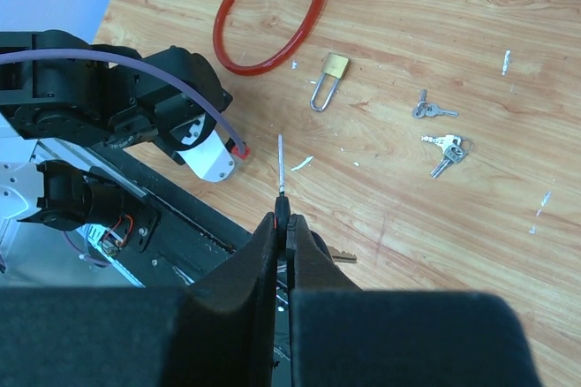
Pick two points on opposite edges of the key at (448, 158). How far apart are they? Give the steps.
Actual size ≈ 4.1 cm
Opposite edges: (431, 176), (460, 147)
Size in the image = √((460 - 431)² + (176 - 147)²) = 41 px
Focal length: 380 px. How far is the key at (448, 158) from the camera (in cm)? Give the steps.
Depth = focal length × actual size / size in the image = 380 × 4.1 / 41 = 38.0 cm
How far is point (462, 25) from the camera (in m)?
0.413
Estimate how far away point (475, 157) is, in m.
0.386
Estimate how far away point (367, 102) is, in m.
0.451
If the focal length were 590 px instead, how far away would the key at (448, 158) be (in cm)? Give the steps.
Depth = focal length × actual size / size in the image = 590 × 4.1 / 41 = 59.0 cm
